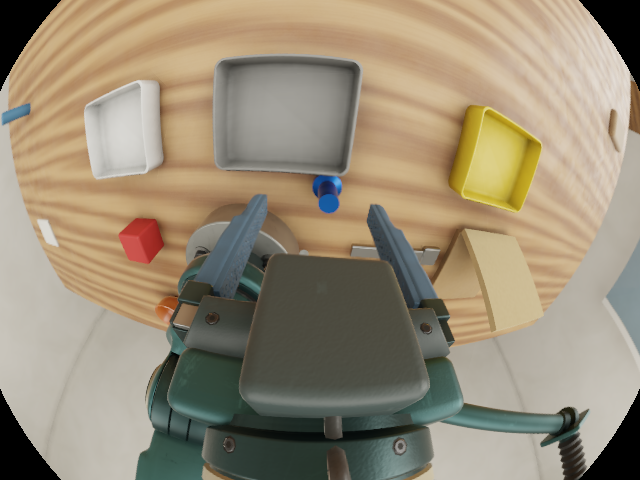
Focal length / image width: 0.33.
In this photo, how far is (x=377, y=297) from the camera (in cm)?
4.2

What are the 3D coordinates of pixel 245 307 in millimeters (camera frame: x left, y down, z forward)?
(23, 21, 61)

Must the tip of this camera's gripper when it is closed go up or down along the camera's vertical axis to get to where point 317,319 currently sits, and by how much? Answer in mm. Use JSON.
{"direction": "down", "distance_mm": 40}

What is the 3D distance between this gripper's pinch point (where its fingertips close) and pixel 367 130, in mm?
105

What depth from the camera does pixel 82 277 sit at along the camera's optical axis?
0.347 m

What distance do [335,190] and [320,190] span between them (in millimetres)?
14

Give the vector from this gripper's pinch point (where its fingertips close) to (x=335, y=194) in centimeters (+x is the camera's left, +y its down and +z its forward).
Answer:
(-1.5, -1.5, 2.1)

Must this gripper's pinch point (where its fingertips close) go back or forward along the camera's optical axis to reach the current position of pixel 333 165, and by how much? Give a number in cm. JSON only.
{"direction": "forward", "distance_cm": 4.5}

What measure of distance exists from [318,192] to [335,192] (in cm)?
2.2

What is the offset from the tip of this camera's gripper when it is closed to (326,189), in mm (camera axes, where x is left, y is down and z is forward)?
(-7, -21, 26)

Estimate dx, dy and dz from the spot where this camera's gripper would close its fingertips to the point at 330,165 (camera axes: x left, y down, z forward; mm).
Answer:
(-12, -52, 44)

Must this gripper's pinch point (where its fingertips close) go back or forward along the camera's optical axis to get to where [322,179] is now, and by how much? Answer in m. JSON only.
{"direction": "forward", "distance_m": 0.048}

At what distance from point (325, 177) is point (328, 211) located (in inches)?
1.76

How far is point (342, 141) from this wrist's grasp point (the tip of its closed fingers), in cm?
8.5

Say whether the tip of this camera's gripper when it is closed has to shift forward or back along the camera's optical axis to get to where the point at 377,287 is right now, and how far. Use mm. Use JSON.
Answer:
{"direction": "back", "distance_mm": 123}

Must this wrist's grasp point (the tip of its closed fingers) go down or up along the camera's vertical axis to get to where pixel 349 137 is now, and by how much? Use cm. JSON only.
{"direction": "up", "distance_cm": 6.7}

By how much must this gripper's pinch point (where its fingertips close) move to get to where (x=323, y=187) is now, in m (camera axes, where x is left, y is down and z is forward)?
(-0.005, -0.025, 0.033)

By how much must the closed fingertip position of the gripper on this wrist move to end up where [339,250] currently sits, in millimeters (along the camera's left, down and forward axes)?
(-27, 40, 116)

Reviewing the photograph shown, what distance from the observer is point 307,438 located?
0.025 m

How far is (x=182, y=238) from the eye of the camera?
270mm
